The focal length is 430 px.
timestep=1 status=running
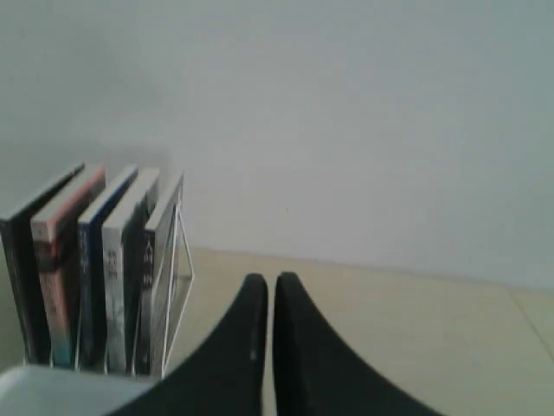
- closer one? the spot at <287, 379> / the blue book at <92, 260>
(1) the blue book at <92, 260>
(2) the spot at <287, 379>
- 2
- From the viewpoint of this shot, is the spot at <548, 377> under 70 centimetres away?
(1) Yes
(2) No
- 1
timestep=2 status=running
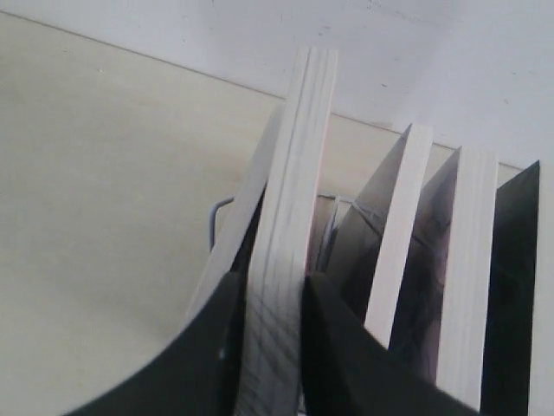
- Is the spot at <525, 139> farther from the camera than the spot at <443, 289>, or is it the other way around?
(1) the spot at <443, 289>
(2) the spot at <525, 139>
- 2
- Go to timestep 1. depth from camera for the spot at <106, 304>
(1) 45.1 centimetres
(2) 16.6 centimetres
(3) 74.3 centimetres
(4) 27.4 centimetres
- 1
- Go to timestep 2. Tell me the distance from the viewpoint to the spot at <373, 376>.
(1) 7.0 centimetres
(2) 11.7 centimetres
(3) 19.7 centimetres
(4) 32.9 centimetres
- 1
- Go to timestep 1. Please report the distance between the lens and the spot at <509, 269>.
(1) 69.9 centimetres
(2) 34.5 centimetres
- 1
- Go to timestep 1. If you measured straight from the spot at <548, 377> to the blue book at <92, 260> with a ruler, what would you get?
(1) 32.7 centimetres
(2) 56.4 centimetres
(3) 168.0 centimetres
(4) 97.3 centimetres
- 2
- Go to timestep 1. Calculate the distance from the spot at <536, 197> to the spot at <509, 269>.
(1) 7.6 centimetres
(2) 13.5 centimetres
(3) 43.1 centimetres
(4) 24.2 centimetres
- 2
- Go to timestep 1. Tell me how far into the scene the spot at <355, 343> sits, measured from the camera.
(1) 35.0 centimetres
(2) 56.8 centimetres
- 2
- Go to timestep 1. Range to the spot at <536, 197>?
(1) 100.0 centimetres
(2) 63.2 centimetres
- 2
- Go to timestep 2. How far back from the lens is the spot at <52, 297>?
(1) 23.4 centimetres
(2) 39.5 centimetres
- 2
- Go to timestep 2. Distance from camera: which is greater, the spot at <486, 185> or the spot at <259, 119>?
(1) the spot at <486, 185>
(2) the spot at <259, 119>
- 2
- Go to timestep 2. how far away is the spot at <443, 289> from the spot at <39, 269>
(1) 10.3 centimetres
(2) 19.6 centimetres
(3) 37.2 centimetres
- 3
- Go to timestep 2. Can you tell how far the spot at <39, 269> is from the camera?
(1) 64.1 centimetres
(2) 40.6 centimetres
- 2
